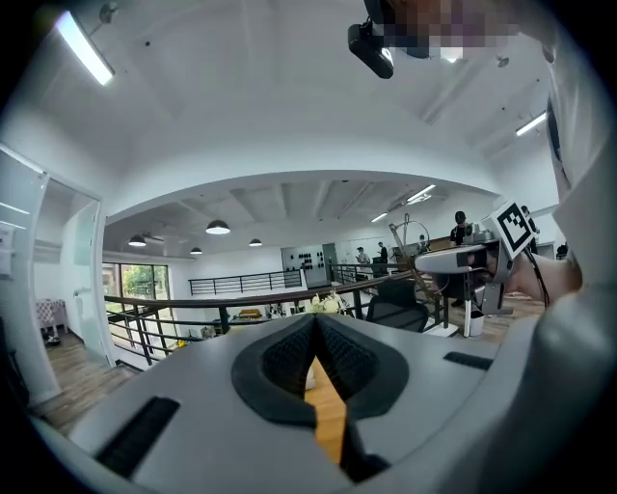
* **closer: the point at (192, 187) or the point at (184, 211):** The point at (192, 187)
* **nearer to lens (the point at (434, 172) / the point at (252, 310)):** The point at (434, 172)
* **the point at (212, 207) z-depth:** 5.44 meters
